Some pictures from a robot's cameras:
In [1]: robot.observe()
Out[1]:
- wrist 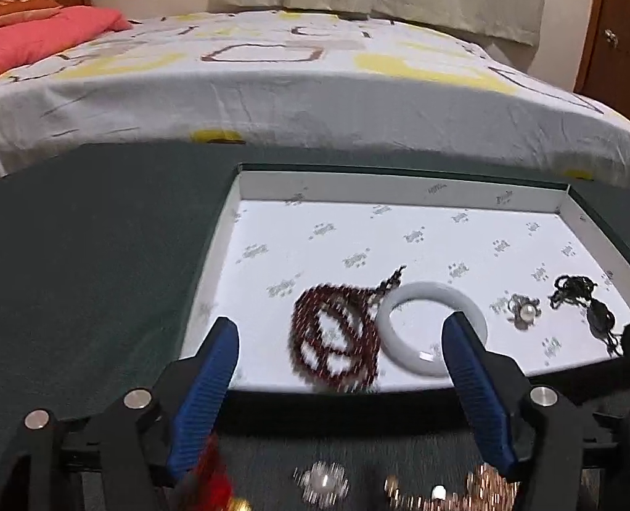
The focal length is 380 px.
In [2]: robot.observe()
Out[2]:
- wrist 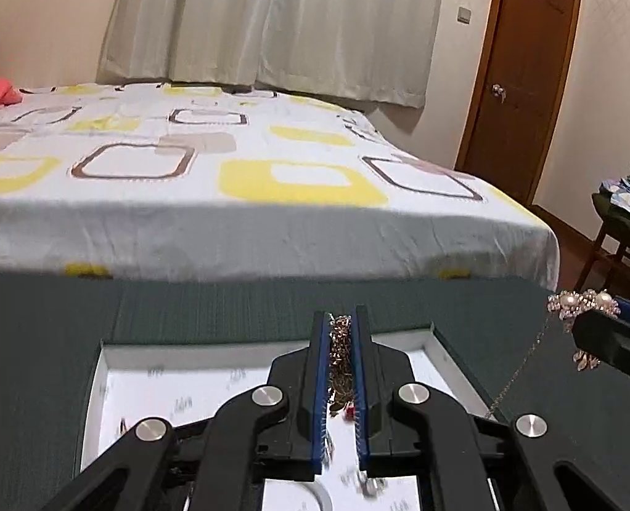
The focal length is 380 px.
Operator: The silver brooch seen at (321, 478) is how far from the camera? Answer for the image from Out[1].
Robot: 14.7 centimeters
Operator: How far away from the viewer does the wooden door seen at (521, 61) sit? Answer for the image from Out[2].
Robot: 186.0 centimeters
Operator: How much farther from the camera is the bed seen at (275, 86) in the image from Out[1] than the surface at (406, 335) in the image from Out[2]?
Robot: 10.4 centimeters
